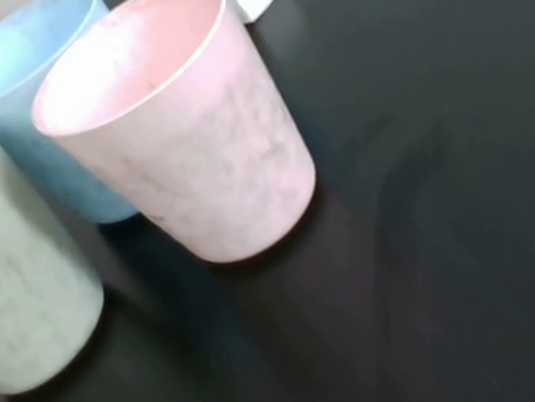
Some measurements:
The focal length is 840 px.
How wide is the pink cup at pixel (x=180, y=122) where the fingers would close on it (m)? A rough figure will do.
About 0.06 m.
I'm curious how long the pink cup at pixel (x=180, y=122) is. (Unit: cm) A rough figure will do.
Approximately 9 cm.
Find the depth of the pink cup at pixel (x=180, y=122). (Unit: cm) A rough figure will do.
Roughly 22 cm.
